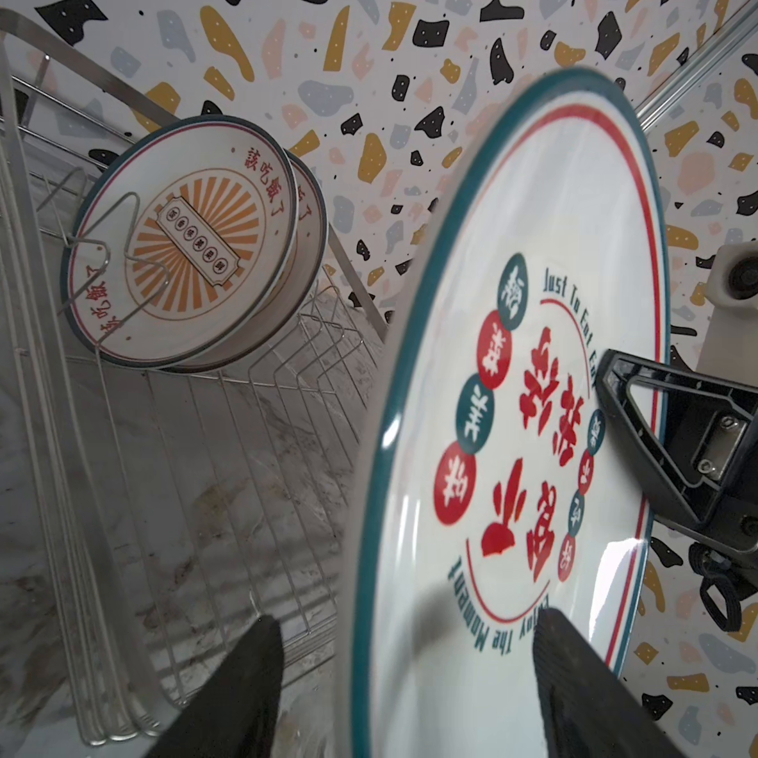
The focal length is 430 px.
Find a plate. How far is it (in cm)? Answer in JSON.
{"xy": [204, 182], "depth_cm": 29.2}
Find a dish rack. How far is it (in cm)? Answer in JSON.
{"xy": [191, 473], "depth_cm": 30.6}
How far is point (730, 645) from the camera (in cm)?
57.1
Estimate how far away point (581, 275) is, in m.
0.147
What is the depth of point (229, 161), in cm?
29.2
